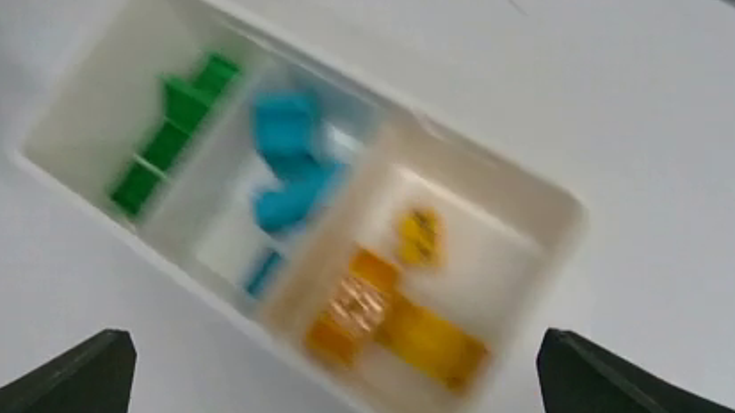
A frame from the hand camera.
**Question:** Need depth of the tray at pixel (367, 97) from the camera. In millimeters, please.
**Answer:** 377

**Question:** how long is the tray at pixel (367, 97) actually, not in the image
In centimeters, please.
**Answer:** 29.4

